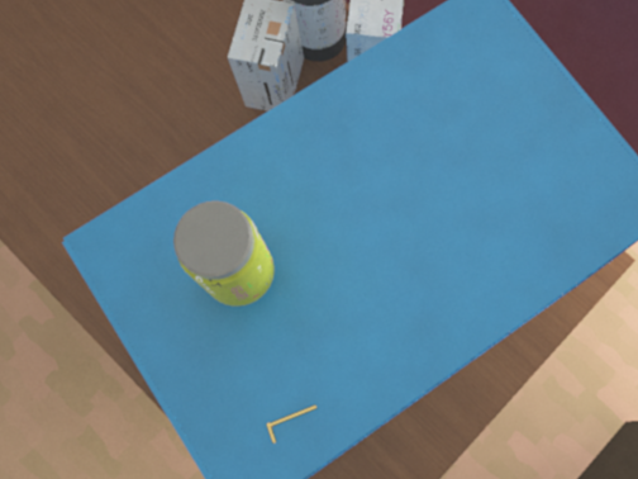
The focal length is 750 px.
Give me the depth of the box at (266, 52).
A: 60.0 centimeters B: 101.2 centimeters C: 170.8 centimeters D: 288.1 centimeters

B

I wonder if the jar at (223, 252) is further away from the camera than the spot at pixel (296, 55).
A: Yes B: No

B

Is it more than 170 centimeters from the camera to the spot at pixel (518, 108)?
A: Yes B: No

B

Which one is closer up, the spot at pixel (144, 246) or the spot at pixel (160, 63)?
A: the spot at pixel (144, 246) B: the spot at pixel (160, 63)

A

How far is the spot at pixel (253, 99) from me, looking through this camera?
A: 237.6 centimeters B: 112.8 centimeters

B

